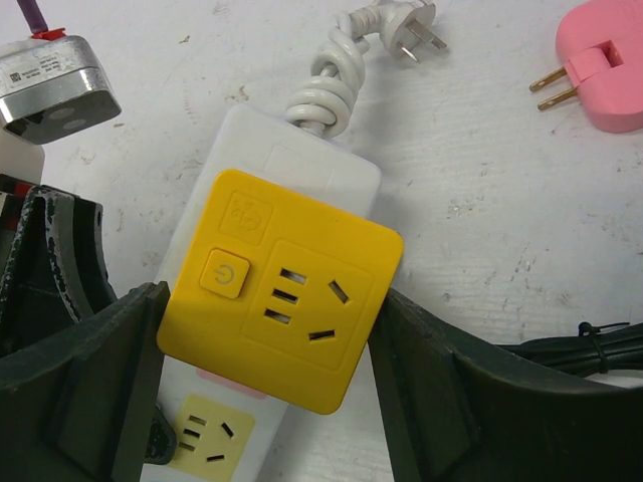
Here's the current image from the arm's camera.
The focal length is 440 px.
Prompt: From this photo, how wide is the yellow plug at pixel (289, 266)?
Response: Best guess: 5.6 centimetres.

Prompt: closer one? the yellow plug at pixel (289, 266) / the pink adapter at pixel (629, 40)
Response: Should be the yellow plug.

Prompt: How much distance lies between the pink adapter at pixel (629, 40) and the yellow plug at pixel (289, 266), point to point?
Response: My estimate is 19.3 centimetres.

